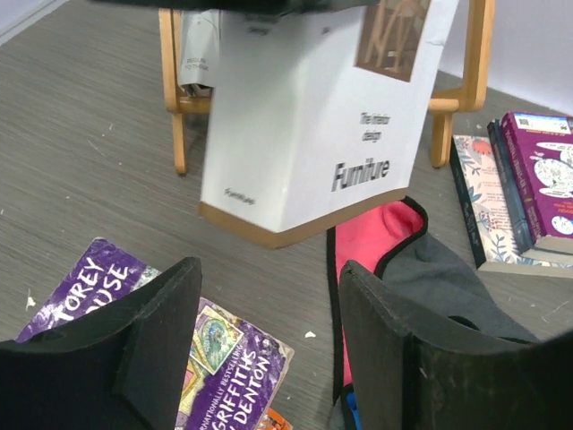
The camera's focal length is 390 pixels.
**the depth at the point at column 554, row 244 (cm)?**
42.0 cm

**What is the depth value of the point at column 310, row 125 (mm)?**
147 mm

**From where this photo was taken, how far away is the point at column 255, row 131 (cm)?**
14.6 cm

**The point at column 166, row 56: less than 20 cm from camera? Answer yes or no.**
No

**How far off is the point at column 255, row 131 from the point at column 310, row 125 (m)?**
0.021 m

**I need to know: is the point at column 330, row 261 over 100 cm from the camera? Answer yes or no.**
No

